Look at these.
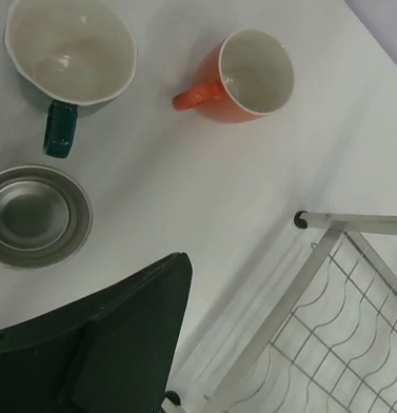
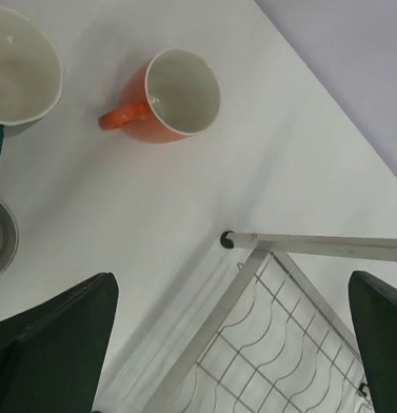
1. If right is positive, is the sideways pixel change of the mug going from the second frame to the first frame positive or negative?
positive
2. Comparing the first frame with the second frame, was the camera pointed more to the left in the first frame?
yes
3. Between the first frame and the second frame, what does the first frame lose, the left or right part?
right
